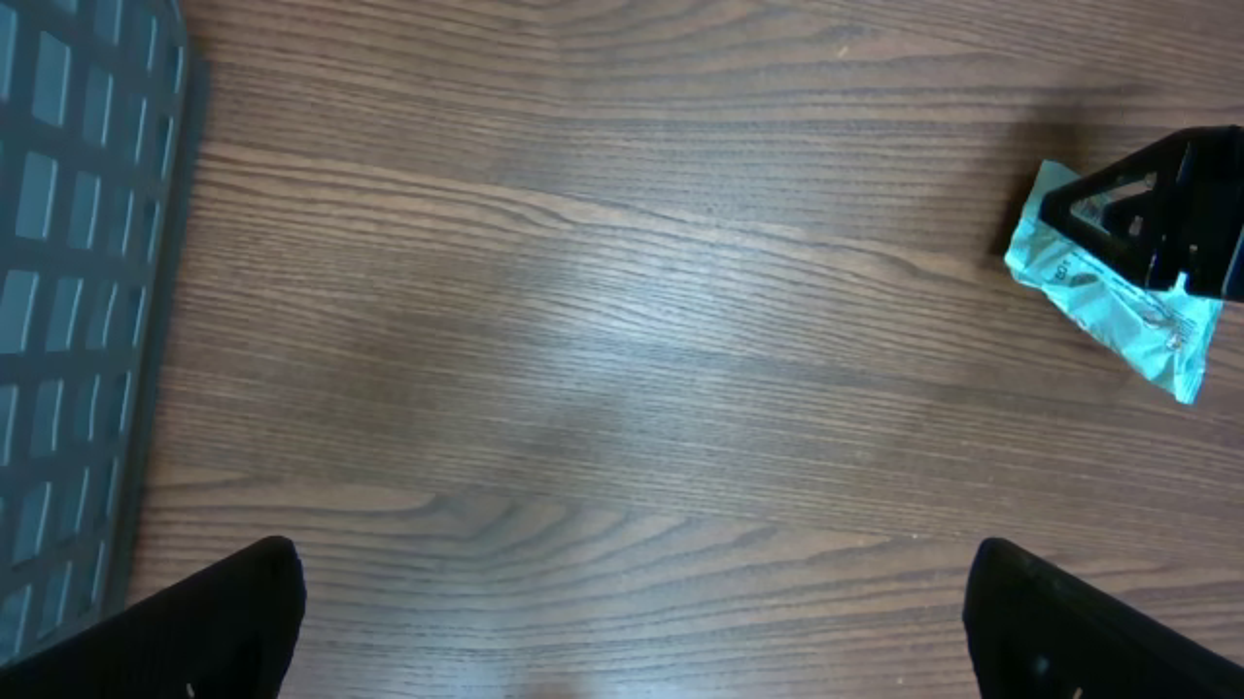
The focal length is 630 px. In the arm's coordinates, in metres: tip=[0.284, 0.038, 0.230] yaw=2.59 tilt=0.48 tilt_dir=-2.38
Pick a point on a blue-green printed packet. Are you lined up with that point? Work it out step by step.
Blue-green printed packet: pixel (1151, 323)
Where the gripper would land: (564, 418)
Offset right in the image ≈ 0.305 m
Offset up in the image ≈ 0.052 m
Image right, in the arm's axes = (cos(yaw), sin(yaw)) = (cos(2.59), sin(2.59)) = (-0.852, 0.524)
Image up, in the arm's axes = (-sin(yaw), cos(yaw)) = (-0.524, -0.852)
Move = offset right * image right + offset up * image up = 0.305 * (-0.852, 0.524) + 0.052 * (-0.524, -0.852) = (-0.287, 0.116) m
Target = tip + move = (0.284, 0.038) + (-0.287, 0.116) = (-0.003, 0.154) m
Length of the move = sqrt((-0.287)^2 + 0.116^2) = 0.310 m
Lined up (within 0.02 m)? 0.310 >= 0.02, so no
